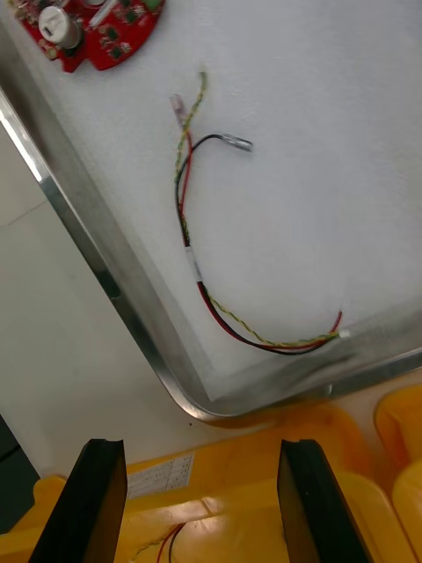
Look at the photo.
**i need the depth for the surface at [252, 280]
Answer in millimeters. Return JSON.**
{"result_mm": 215}

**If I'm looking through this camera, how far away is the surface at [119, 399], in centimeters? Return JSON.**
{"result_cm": 27.5}

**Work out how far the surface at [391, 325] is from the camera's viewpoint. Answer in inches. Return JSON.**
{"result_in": 7.9}

